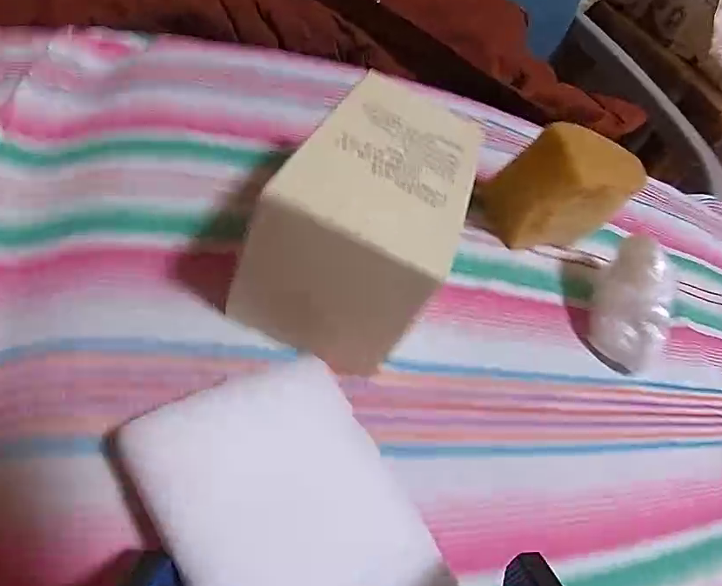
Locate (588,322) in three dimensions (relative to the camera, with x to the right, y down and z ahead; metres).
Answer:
(0.103, 0.010, 0.228)

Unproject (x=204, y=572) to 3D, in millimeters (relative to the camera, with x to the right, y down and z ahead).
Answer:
(-34, 58, 99)

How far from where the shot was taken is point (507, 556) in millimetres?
141

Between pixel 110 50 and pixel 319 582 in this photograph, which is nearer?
pixel 319 582

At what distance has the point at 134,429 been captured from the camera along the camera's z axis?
117mm

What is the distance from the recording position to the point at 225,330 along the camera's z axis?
0.513ft

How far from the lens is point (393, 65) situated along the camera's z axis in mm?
395

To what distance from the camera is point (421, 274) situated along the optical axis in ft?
0.43

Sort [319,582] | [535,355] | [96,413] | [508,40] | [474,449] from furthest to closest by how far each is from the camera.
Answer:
[508,40] > [535,355] > [474,449] > [96,413] > [319,582]

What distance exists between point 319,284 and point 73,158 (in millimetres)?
125

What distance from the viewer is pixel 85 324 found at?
0.14 meters

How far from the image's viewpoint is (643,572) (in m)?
0.15

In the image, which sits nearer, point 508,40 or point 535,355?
point 535,355

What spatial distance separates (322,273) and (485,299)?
0.09 metres

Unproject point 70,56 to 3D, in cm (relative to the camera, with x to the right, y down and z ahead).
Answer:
(-14.8, -13.4, 23.5)

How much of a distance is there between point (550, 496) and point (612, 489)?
0.03 meters

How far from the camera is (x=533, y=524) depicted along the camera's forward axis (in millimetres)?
152

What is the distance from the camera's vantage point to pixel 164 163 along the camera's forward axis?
0.20 metres

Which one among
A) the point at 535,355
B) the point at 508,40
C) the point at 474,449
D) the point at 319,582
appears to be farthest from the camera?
the point at 508,40

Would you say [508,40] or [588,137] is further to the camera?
[508,40]

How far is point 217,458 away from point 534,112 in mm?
370

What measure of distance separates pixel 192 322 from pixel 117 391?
32mm

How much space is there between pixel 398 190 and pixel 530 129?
0.761 feet
